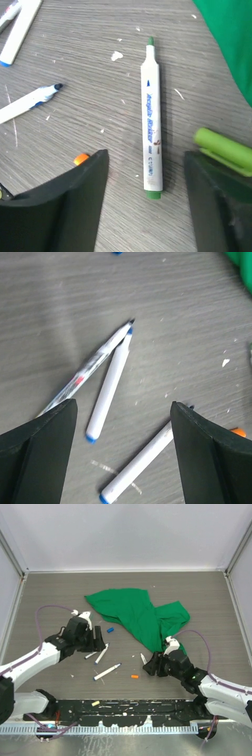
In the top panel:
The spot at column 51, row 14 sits 24 cm from the camera.
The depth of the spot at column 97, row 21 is 20 cm.
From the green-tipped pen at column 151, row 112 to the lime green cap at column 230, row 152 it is 6 cm.
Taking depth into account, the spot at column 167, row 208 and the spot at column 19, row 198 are 11 cm apart.
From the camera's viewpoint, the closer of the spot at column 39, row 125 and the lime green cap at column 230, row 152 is the lime green cap at column 230, row 152.
